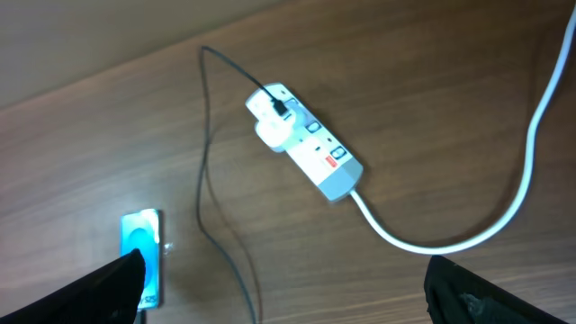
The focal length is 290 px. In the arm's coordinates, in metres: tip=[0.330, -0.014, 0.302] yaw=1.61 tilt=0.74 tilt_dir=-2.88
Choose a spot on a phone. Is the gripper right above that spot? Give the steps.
Phone: at (140, 233)
Where the gripper would land: (333, 252)
Gap right in the image ≈ -0.298 m
Gap up in the image ≈ 0.026 m
Image right, in the arm's axes = (cos(yaw), sin(yaw)) = (cos(1.61), sin(1.61)) = (-0.039, 0.999)
Image up, in the arm's axes = (-sin(yaw), cos(yaw)) = (-0.999, -0.039)
Move = gap right × image right + gap up × image up = -0.298 × (-0.039, 0.999) + 0.026 × (-0.999, -0.039) = (-0.014, -0.299) m
Target = tip + move = (0.330, -0.014) + (-0.014, -0.299) = (0.316, -0.313) m
Distance to move = √((-0.014)² + (-0.299)²) = 0.299 m
Lined up (within 0.02 m)? 0.299 ≥ 0.02, so no
